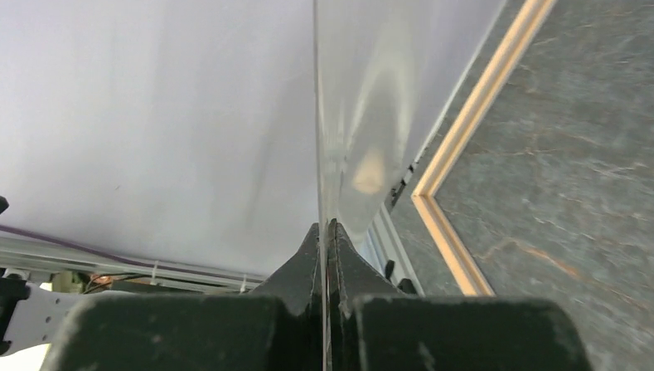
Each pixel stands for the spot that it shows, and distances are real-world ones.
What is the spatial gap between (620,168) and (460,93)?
0.815ft

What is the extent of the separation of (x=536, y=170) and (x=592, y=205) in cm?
6.7

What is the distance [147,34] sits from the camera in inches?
19.03

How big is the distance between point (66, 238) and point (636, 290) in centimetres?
80.8

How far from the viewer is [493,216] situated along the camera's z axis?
0.385 metres

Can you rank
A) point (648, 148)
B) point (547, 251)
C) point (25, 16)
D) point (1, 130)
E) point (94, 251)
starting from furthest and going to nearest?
point (94, 251)
point (1, 130)
point (25, 16)
point (547, 251)
point (648, 148)

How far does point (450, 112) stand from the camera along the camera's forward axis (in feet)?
1.647

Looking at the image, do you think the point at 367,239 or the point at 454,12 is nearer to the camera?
the point at 454,12

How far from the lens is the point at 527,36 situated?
15.61 inches

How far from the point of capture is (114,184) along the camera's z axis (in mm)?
606

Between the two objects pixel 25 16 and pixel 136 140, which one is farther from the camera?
pixel 136 140

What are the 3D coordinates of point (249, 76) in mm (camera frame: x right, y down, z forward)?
(-115, -160, 531)

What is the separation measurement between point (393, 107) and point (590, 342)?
1.299 feet

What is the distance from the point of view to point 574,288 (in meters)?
0.287

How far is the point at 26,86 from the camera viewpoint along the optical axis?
19.77 inches

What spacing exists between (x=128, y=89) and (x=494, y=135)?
499mm

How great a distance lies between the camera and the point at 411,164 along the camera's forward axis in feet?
1.906

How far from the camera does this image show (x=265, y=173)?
0.627 meters

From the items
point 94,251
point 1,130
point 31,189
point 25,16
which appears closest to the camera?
point 25,16

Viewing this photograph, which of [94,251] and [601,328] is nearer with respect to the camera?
[601,328]

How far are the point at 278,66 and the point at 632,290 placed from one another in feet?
1.551

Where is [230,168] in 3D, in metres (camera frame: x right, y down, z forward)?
(-0.163, -0.030, 0.613)

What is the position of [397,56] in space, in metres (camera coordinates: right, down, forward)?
(0.104, -0.189, 0.526)
